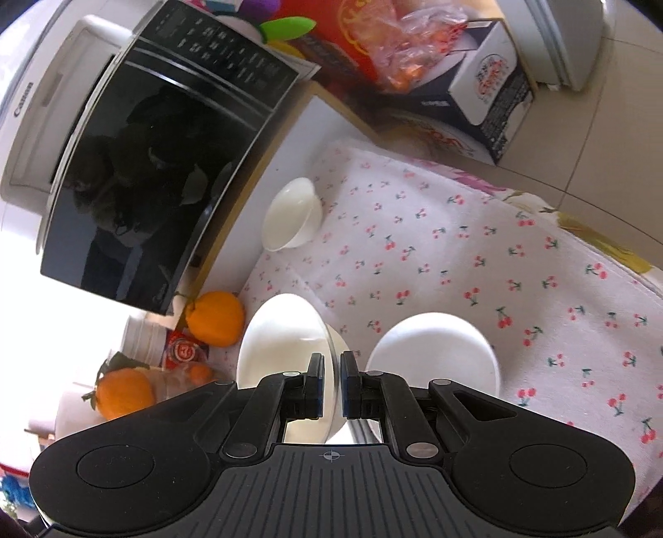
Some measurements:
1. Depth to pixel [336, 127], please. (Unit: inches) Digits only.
19.5
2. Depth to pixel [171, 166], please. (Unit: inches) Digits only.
14.5
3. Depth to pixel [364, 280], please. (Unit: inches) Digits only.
13.5
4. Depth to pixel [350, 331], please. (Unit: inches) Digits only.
13.2
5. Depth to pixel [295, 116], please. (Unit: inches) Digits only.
17.8
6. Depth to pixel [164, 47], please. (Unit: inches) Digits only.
10.4
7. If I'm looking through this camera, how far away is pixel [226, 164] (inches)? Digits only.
15.9
